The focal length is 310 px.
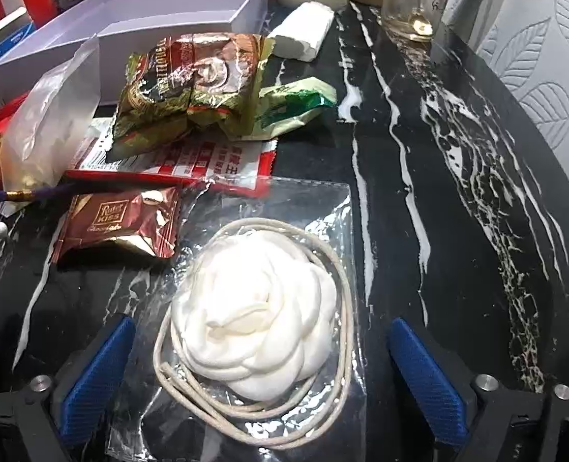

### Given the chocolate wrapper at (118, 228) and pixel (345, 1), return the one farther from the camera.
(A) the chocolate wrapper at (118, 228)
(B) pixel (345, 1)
(B) pixel (345, 1)

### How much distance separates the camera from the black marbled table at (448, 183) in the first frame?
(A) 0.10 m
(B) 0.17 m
(B) 0.17 m

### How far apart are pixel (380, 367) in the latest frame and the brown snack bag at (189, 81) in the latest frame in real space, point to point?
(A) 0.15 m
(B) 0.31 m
(A) 0.15 m

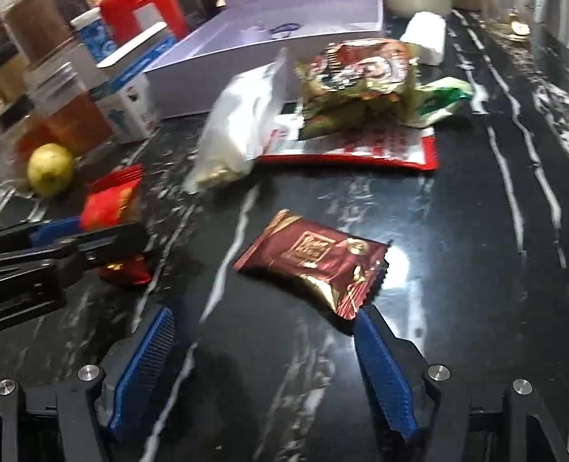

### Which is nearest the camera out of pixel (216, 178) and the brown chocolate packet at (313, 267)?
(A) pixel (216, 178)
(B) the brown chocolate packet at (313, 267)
(B) the brown chocolate packet at (313, 267)

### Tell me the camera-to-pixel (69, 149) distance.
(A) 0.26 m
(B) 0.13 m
(A) 0.26 m

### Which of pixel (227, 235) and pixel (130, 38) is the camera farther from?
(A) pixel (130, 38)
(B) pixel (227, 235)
(A) pixel (130, 38)

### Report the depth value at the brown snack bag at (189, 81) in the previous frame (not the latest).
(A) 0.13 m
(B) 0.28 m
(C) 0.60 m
(A) 0.13 m

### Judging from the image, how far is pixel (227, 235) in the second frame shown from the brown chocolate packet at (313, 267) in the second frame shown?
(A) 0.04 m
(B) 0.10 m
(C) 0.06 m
(C) 0.06 m

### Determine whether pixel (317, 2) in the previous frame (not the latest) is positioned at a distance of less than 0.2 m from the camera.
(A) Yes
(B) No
(B) No

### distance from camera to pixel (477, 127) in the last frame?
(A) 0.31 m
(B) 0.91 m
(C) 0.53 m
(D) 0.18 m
(D) 0.18 m

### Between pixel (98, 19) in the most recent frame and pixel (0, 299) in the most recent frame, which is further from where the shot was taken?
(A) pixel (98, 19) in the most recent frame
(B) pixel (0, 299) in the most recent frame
(A) pixel (98, 19) in the most recent frame

